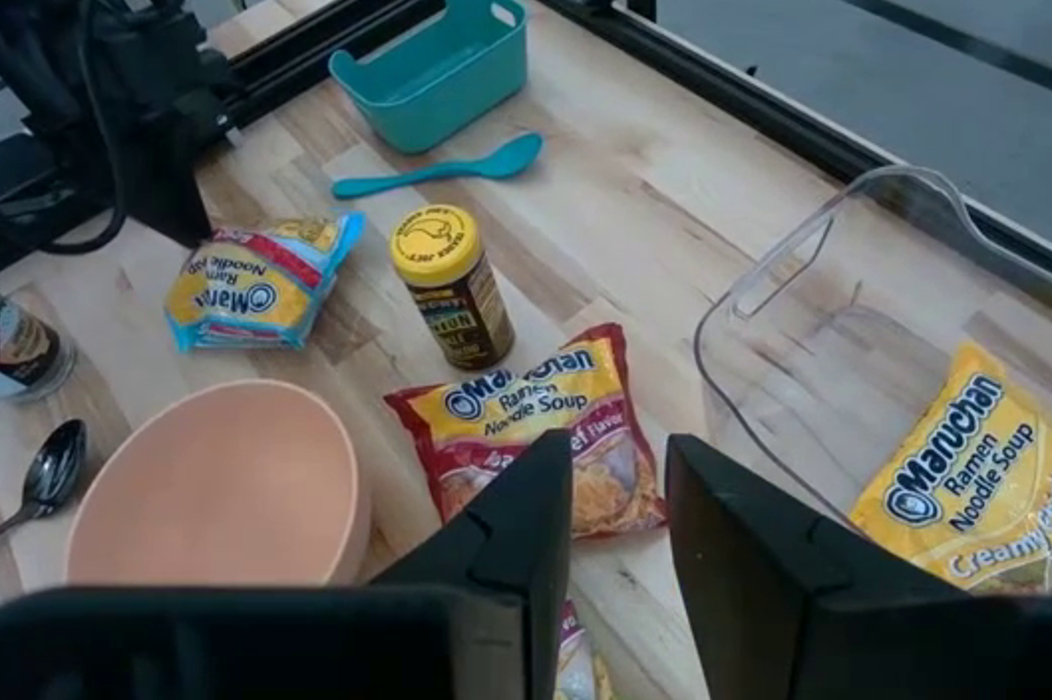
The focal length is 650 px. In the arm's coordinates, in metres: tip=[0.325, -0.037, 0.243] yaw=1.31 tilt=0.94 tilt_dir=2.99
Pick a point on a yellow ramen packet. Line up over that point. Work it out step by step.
Yellow ramen packet: pixel (1001, 502)
Going straight down, the gripper lands at: (657, 660)
Offset right in the picture ≈ 0.158 m
Offset up in the picture ≈ 0.053 m
Picture right, in the arm's axes = (cos(yaw), sin(yaw)) = (cos(1.31), sin(1.31)) = (0.258, 0.966)
Picture up, in the arm's axes = (-sin(yaw), cos(yaw)) = (-0.966, 0.258)
Move = offset right · picture right + offset up · picture up = 0.158 · (0.258, 0.966) + 0.053 · (-0.966, 0.258) = (-0.010, 0.166) m
Goal = tip + move = (0.325, -0.037) + (-0.010, 0.166) = (0.315, 0.129) m
Length of the move = √((-0.010)² + 0.166²) = 0.166 m
Lined up to begin with (within 0.02 m)? 0.166 ≥ 0.02, so no
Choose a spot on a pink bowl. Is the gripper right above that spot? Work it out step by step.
Pink bowl: pixel (227, 504)
Going straight down, the gripper lands at: (657, 660)
Offset right in the picture ≈ -0.241 m
Offset up in the picture ≈ 0.083 m
Picture right, in the arm's axes = (cos(yaw), sin(yaw)) = (cos(1.31), sin(1.31)) = (0.258, 0.966)
Picture up, in the arm's axes = (-sin(yaw), cos(yaw)) = (-0.966, 0.258)
Move = offset right · picture right + offset up · picture up = -0.241 · (0.258, 0.966) + 0.083 · (-0.966, 0.258) = (-0.142, -0.211) m
Goal = tip + move = (0.325, -0.037) + (-0.142, -0.211) = (0.183, -0.248) m
Length of the move = √((-0.142)² + (-0.211)²) = 0.254 m
Lined up (within 0.02 m)? 0.254 ≥ 0.02, so no
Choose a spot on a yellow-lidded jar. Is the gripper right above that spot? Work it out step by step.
Yellow-lidded jar: pixel (434, 245)
Going straight down, the gripper lands at: (657, 660)
Offset right in the picture ≈ -0.098 m
Offset up in the picture ≈ 0.186 m
Picture right, in the arm's axes = (cos(yaw), sin(yaw)) = (cos(1.31), sin(1.31)) = (0.258, 0.966)
Picture up, in the arm's axes = (-sin(yaw), cos(yaw)) = (-0.966, 0.258)
Move = offset right · picture right + offset up · picture up = -0.098 · (0.258, 0.966) + 0.186 · (-0.966, 0.258) = (-0.205, -0.047) m
Goal = tip + move = (0.325, -0.037) + (-0.205, -0.047) = (0.120, -0.084) m
Length of the move = √((-0.205)² + (-0.047)²) = 0.210 m
Lined up (within 0.02 m)? 0.210 ≥ 0.02, so no
